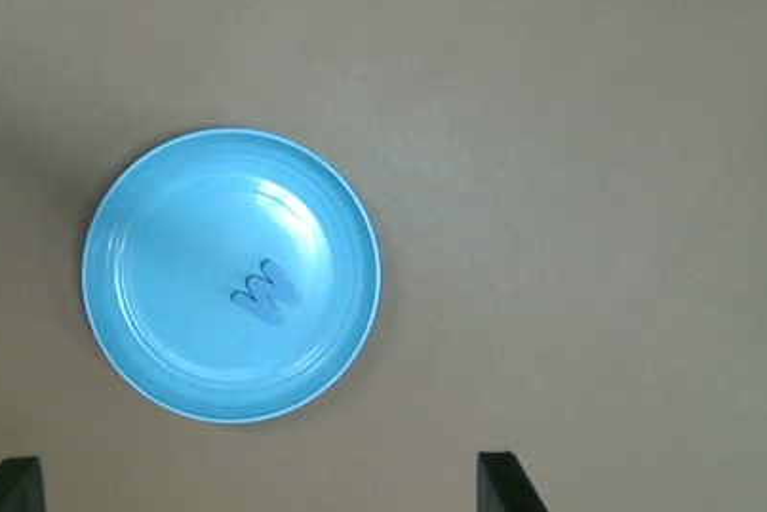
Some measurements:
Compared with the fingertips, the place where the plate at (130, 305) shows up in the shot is higher.
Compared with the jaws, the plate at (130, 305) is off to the left.
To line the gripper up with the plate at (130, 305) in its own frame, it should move 109mm left and 54mm down.
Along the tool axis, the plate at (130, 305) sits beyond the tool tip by 335mm.
